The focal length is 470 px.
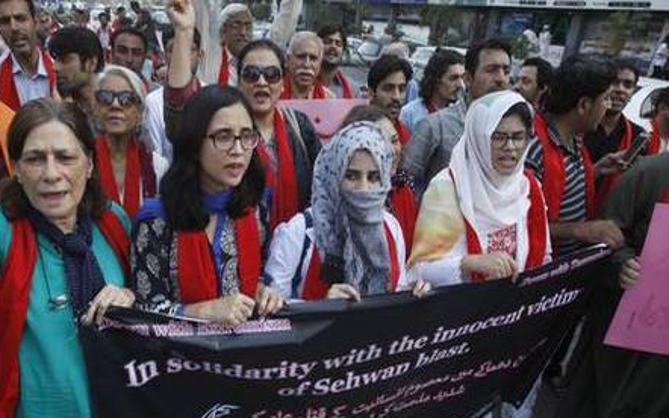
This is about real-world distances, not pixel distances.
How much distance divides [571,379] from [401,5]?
111 feet

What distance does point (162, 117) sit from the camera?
301 centimetres

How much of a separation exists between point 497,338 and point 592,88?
1.57 metres

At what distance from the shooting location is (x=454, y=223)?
2.24 metres

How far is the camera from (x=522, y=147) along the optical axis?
7.51 feet

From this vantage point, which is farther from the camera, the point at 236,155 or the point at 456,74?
the point at 456,74

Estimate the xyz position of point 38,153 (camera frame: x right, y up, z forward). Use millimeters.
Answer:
(-980, 183, 1474)

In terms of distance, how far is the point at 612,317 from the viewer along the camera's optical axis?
2.54m

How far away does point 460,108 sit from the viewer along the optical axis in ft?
11.0

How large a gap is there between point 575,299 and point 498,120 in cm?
93

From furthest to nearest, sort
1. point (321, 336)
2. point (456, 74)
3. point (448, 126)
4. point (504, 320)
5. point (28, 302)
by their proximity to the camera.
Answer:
point (456, 74) > point (448, 126) > point (504, 320) > point (321, 336) > point (28, 302)

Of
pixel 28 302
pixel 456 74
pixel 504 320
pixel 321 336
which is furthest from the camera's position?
pixel 456 74

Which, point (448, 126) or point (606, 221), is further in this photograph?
point (448, 126)

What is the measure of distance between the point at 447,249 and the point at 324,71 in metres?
2.73

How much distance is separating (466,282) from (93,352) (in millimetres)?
1431

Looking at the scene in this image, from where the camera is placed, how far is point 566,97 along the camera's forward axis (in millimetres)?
2882

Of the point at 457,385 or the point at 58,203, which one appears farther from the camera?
the point at 457,385

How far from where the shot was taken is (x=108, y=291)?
1.47 m

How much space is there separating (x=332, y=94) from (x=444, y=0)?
2659 cm

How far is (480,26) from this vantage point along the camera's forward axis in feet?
85.8

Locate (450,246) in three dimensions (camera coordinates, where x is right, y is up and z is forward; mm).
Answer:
(521, -166, 2236)

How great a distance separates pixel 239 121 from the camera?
185 centimetres

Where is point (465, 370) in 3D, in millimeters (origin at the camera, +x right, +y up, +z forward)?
(571, -711, 2194)
